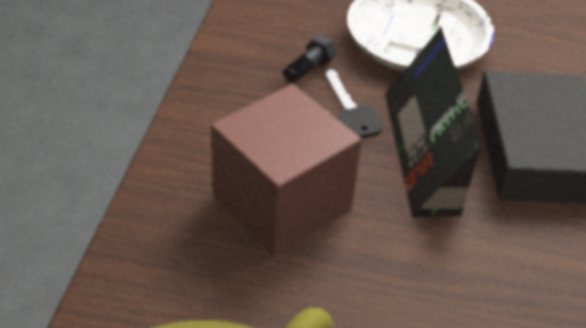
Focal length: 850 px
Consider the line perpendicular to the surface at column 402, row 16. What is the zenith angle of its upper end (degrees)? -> 0 deg
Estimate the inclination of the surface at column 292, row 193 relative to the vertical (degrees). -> 0 deg
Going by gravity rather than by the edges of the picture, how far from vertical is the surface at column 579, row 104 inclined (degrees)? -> 90 deg
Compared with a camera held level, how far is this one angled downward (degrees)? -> 45 deg
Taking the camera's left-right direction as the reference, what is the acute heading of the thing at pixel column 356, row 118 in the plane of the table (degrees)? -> 71 deg
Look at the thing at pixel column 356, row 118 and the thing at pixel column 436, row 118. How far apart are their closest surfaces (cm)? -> 0.5 cm
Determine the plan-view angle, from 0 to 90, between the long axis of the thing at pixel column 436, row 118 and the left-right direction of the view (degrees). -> 86 deg
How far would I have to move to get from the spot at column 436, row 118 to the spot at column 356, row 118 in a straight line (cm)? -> 5.0 cm
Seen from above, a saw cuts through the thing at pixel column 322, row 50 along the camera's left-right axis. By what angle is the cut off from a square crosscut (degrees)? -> 35 deg
